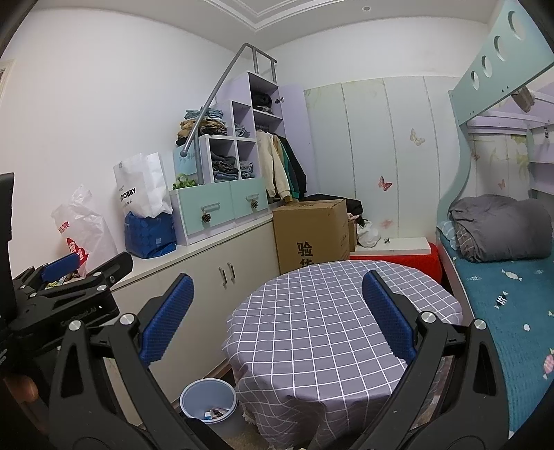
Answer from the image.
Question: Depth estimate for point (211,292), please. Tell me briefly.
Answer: Looks like 100.5cm.

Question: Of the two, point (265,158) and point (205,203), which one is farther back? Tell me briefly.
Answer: It's point (265,158).

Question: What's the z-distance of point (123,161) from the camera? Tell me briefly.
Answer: Approximately 83.3cm.

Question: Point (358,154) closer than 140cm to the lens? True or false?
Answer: false

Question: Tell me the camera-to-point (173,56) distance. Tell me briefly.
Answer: The depth is 122.6cm.

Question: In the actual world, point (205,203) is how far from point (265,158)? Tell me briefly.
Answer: Estimated: 65.7cm.

